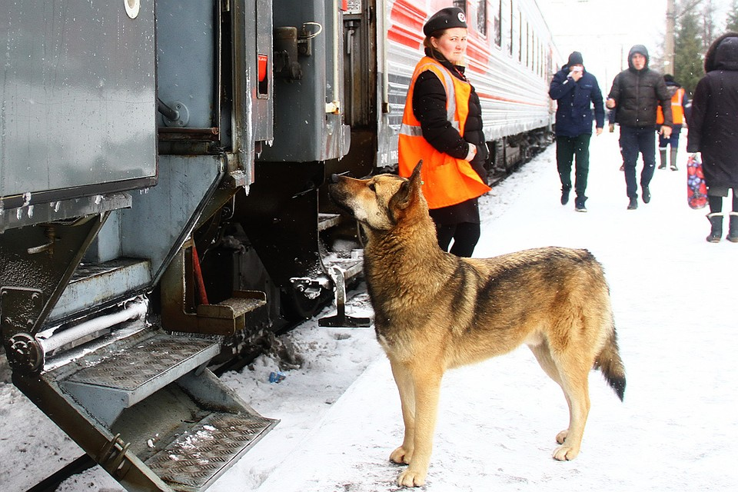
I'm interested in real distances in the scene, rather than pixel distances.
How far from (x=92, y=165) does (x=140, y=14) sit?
1.86 feet

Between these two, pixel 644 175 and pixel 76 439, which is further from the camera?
pixel 644 175

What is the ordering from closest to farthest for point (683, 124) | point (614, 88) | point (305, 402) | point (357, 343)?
1. point (305, 402)
2. point (357, 343)
3. point (614, 88)
4. point (683, 124)

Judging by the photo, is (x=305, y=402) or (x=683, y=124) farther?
(x=683, y=124)

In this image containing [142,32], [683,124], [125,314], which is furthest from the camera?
[683,124]

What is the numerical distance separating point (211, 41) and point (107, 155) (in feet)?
3.11

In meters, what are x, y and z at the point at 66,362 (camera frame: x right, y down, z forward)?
(-1.09, 0.42, 2.86)

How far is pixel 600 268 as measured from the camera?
326 centimetres

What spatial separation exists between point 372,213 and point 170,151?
3.13 ft

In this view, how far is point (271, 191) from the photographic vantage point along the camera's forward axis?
4812 mm

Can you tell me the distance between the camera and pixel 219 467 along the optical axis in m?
2.88

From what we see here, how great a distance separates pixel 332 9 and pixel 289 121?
0.68 metres

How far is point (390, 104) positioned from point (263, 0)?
254 centimetres

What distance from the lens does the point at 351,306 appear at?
4930 mm

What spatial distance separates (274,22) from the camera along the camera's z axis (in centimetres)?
413

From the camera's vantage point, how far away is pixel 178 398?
330 centimetres

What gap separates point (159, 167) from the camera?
10.8 ft

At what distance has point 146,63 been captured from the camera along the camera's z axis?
2.71 metres

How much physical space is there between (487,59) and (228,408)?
312 inches

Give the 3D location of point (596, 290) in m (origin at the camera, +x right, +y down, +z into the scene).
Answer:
(0.91, 0.18, 3.16)

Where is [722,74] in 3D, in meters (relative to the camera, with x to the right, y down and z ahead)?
(3.43, -1.66, 7.72)

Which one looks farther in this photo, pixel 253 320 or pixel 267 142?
pixel 253 320

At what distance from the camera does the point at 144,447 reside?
295cm
